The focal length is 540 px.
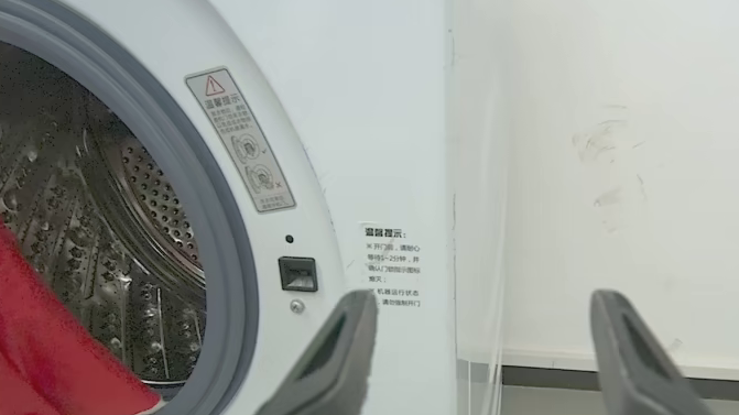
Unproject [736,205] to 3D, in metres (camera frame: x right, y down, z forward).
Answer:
(0.574, -0.011, 0.776)

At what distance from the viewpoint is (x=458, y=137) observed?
282 millimetres

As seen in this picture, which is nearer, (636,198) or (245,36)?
(245,36)

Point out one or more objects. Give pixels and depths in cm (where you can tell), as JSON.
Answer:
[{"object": "dark skirting", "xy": [698, 388]}, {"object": "white wall", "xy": [710, 105], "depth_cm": 75.5}]

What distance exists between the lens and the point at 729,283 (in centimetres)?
80.7

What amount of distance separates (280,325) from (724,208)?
750mm

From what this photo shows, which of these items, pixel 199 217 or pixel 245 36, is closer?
pixel 245 36

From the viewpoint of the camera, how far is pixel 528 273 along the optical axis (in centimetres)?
92.1

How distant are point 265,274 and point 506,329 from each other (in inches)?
27.79

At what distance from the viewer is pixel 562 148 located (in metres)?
0.845

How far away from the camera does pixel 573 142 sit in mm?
836

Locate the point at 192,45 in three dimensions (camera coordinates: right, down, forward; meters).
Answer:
(-0.091, -0.084, 0.322)

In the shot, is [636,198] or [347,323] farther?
[636,198]

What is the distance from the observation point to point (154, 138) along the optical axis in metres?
0.344

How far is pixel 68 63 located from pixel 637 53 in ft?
2.346

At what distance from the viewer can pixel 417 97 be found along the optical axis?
10.77 inches

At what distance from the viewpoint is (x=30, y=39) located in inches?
13.71

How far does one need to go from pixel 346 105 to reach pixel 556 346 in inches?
31.54
